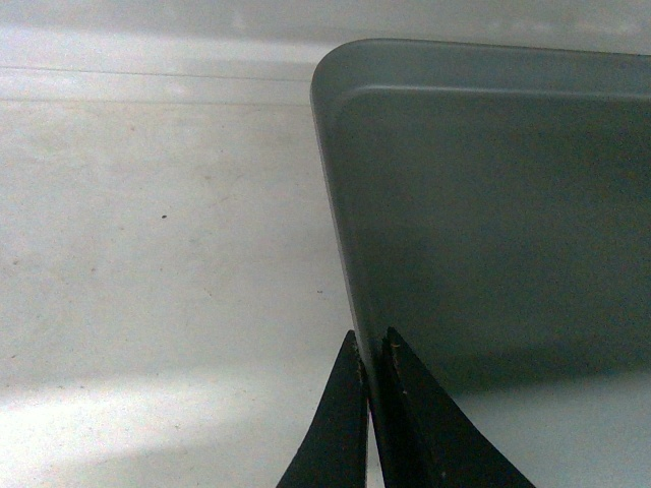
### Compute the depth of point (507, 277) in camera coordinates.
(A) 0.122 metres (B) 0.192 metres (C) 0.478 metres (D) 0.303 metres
A

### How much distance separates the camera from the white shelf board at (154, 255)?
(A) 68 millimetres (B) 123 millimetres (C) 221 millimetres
C

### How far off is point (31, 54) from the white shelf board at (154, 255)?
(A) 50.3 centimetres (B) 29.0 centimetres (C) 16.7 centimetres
C

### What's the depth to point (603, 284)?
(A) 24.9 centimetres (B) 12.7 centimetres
B

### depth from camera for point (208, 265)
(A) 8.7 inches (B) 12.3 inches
A

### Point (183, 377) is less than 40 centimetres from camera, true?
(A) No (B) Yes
B

